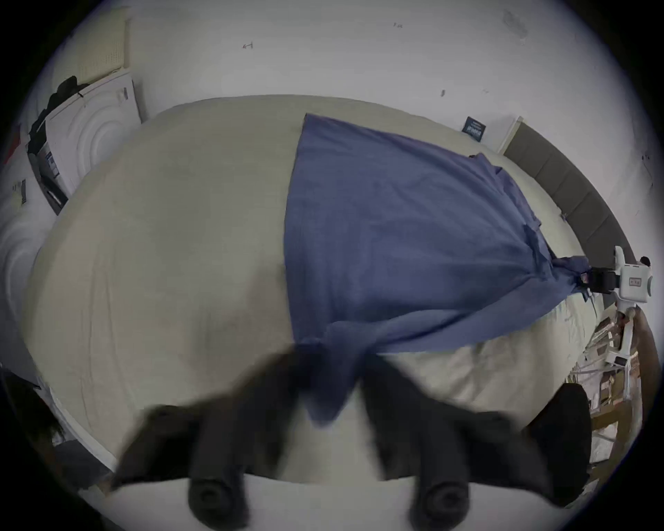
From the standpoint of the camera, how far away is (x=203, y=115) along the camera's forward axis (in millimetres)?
413

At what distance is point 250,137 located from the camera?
305mm

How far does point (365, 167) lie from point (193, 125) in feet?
1.625

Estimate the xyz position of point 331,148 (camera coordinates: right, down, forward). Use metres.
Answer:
(-0.001, -0.199, 0.295)

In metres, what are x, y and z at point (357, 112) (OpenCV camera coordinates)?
(0.081, -0.505, 0.515)

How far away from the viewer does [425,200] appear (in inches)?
10.22

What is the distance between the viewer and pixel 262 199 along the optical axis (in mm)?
212

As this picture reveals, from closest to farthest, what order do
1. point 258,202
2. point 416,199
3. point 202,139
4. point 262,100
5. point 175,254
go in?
point 175,254, point 258,202, point 416,199, point 202,139, point 262,100

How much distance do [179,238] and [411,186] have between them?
0.314 m

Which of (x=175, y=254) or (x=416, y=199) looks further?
(x=416, y=199)

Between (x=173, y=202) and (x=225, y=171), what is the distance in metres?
0.086

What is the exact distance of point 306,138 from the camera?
0.306m

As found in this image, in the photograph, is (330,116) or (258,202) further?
(330,116)

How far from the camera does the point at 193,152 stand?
0.868 ft

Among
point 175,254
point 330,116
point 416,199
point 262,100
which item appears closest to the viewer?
point 175,254

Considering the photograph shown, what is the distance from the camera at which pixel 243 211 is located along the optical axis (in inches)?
7.76

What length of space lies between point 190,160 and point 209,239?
21.1 cm

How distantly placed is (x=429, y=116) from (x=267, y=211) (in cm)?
112.7

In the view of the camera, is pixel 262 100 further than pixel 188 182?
Yes

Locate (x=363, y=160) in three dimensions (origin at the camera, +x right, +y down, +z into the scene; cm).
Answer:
(5.0, -17.2, 28.7)

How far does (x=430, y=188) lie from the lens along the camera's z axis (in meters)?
0.273

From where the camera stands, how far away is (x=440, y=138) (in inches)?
20.63

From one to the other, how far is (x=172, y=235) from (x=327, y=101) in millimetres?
751
